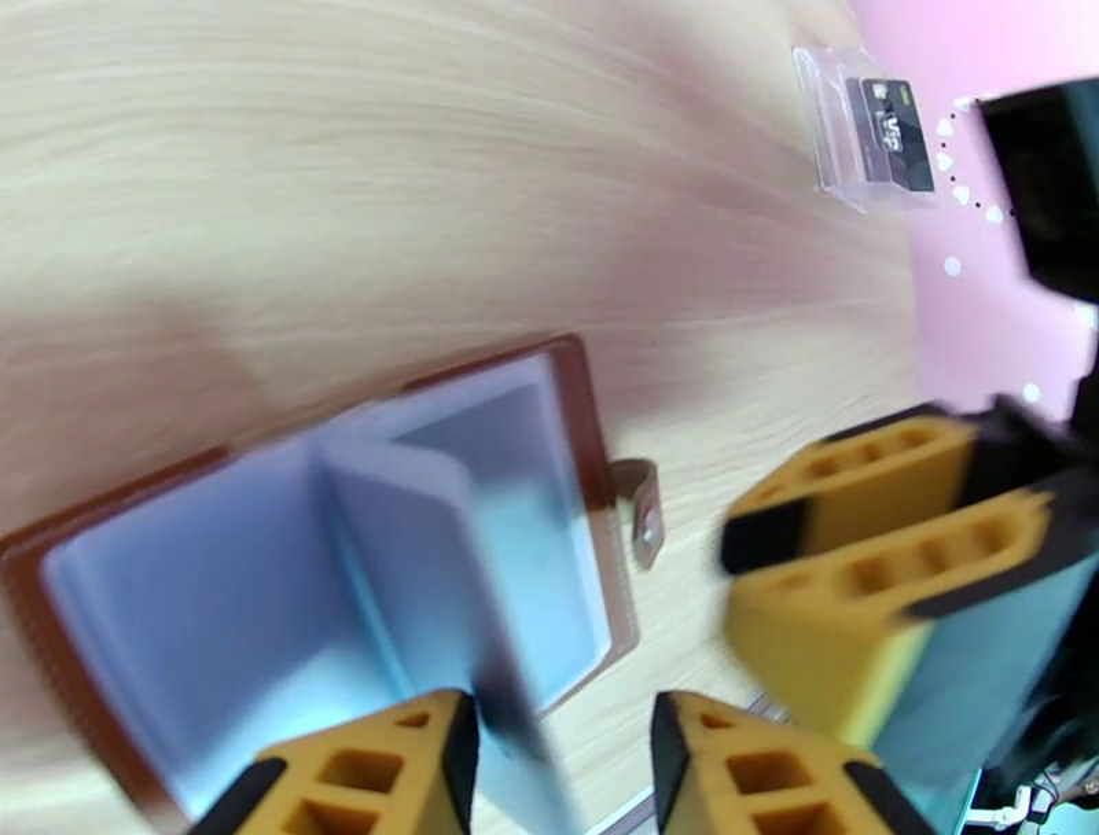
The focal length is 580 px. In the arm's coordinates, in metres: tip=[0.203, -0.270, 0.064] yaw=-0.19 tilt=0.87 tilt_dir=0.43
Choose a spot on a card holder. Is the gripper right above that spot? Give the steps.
Card holder: pixel (399, 415)
Where the gripper would land: (401, 624)
Error right in the image ≈ -0.005 m
Error up in the image ≈ 0.051 m
Image right, in the arm's axes = (cos(yaw), sin(yaw)) = (cos(-0.19), sin(-0.19)) = (0.982, -0.189)
Image up, in the arm's axes = (-sin(yaw), cos(yaw)) = (0.189, 0.982)
Move = error right · image right + error up · image up = -0.005 · (0.982, -0.189) + 0.051 · (0.189, 0.982) = (0.005, 0.051) m
Goal = tip + move = (0.203, -0.270) + (0.005, 0.051) = (0.208, -0.219) m
Distance to move = √(0.005² + 0.051²) = 0.051 m
Lined up (within 0.02 m)? 0.051 ≥ 0.02, so no
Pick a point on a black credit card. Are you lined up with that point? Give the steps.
Black credit card: pixel (884, 102)
Where the gripper would land: (401, 624)
Error right in the image ≈ 0.313 m
Error up in the image ≈ 0.273 m
Image right, in the arm's axes = (cos(yaw), sin(yaw)) = (cos(-0.19), sin(-0.19)) = (0.982, -0.189)
Image up, in the arm's axes = (-sin(yaw), cos(yaw)) = (0.189, 0.982)
Move = error right · image right + error up · image up = 0.313 · (0.982, -0.189) + 0.273 · (0.189, 0.982) = (0.359, 0.209) m
Goal = tip + move = (0.203, -0.270) + (0.359, 0.209) = (0.562, -0.061) m
Distance to move = √(0.359² + 0.209²) = 0.415 m
Lined up (within 0.02 m)? 0.415 ≥ 0.02, so no
